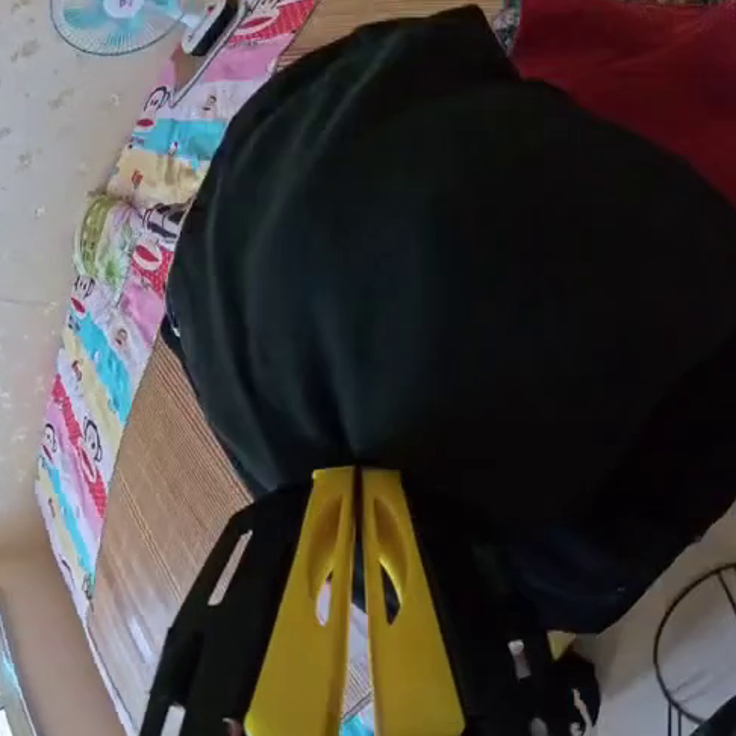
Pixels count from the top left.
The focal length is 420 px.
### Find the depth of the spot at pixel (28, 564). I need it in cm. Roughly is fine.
The spot at pixel (28, 564) sits about 152 cm away.

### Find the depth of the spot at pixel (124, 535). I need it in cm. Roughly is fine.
The spot at pixel (124, 535) sits about 89 cm away.

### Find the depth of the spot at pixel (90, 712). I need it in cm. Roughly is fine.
The spot at pixel (90, 712) sits about 111 cm away.

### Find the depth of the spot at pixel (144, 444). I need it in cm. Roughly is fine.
The spot at pixel (144, 444) sits about 84 cm away.

